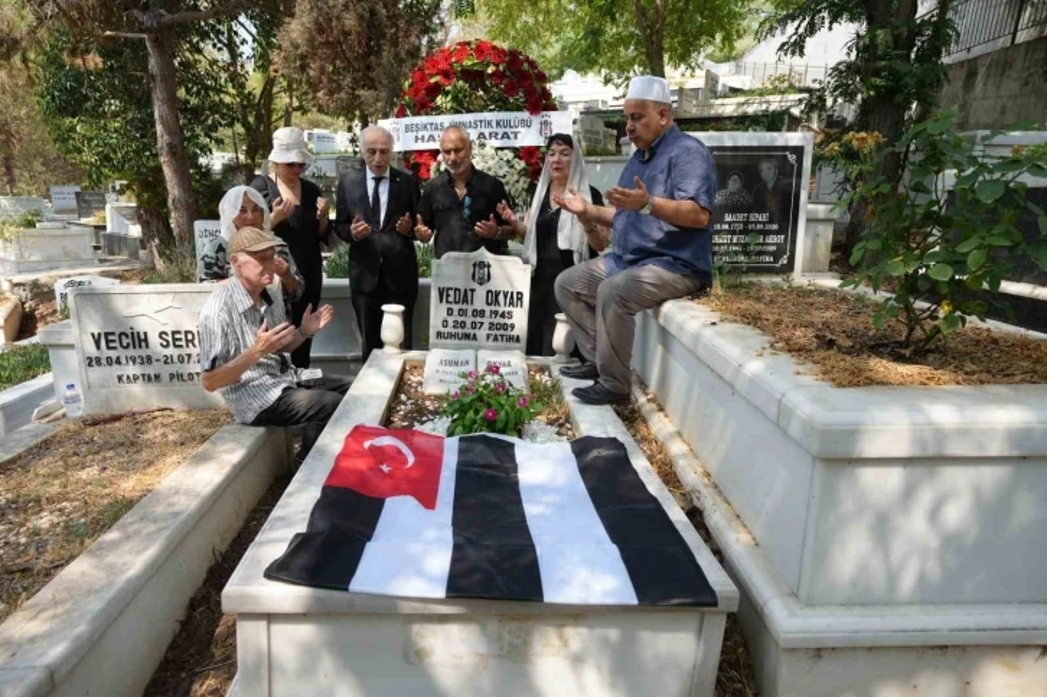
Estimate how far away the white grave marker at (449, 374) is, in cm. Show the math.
Edge pixels: (423, 369), (475, 369)
Real size across the line of sight: about 33.0 cm
Apparent size = 475 - 423 = 52 px
Focal length: about 690 px
Distance from the camera = focal length * real size / apparent size = 690 * 33.0 / 52 = 437.9 cm
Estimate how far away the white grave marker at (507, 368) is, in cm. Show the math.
Edge pixels: (477, 371), (527, 371)
Real size across the line of sight: about 31.9 cm
Apparent size = 527 - 477 = 50 px
Distance from the camera = focal length * real size / apparent size = 690 * 31.9 / 50 = 440.2 cm
